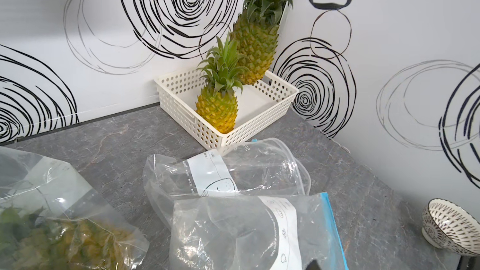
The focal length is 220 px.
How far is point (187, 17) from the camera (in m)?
0.550
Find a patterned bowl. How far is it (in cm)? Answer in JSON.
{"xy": [456, 225], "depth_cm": 47.2}
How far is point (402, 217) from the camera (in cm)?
50.3
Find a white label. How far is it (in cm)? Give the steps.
Location: (214, 182)
Opposite edges: (194, 184), (227, 170)
Size in the image = √((227 - 194)² + (184 - 170)²) = 36 px
Real size ≈ 7.1 cm
Distance = focal length × real size / size in the image = 220 × 7.1 / 36 = 43.4 cm
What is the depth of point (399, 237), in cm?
46.5
